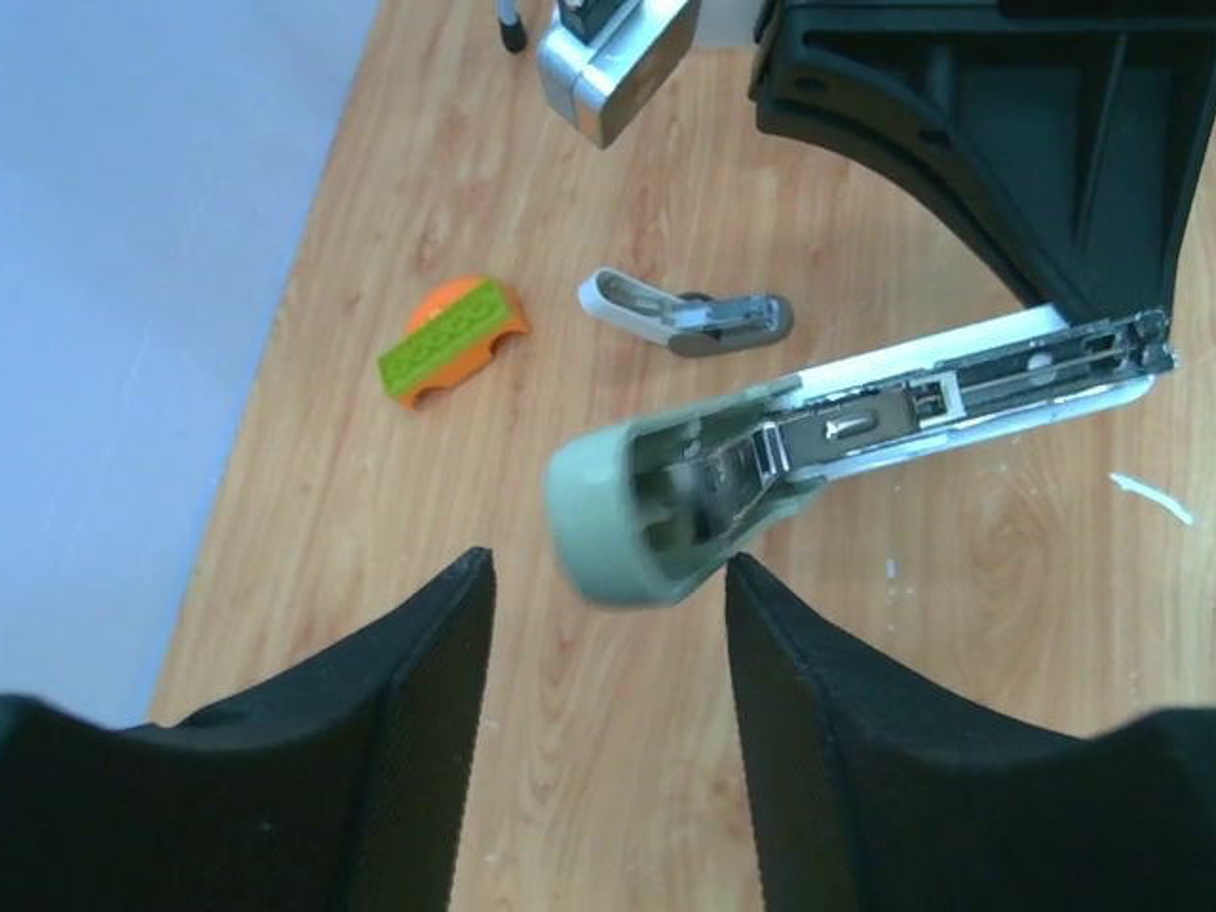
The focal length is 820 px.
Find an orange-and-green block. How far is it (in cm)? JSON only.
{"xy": [470, 312], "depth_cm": 51.1}
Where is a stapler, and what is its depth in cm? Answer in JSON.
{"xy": [1025, 105], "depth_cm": 19.7}
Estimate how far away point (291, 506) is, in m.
0.573
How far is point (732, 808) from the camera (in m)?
0.364
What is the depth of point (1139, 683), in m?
0.310
